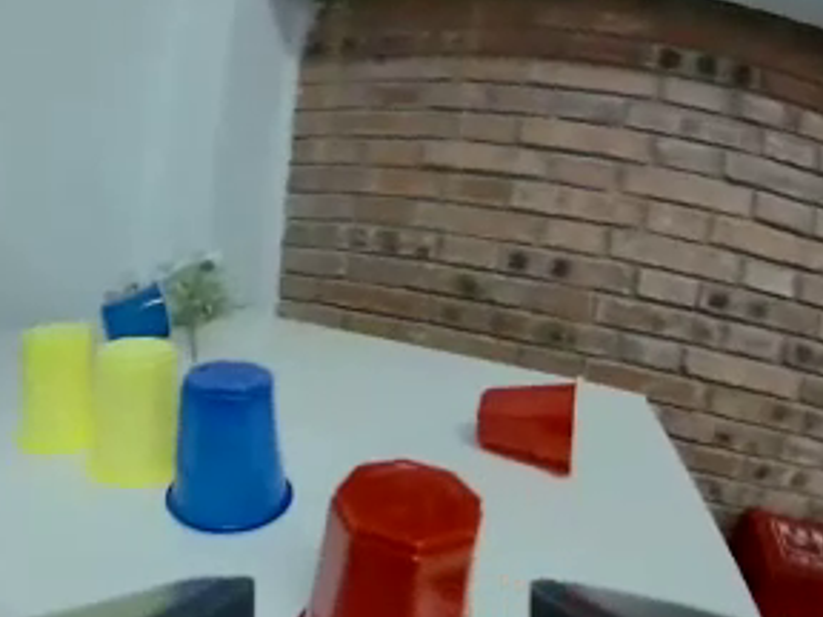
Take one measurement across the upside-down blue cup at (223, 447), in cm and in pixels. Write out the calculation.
True span ~ 5.1 cm
Edge pixels: (178, 447), (278, 447)
Span in pixels = 278 - 178 = 100 px
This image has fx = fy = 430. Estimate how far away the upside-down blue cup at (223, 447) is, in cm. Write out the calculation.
Depth = focal length * true span / span in pixels = 430 * 5.1 / 100 = 21.9 cm
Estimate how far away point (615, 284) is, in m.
0.707
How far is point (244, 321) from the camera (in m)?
0.660
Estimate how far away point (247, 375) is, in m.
0.217
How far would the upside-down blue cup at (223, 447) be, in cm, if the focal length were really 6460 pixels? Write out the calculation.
Depth = focal length * true span / span in pixels = 6460 * 5.1 / 100 = 329.5 cm
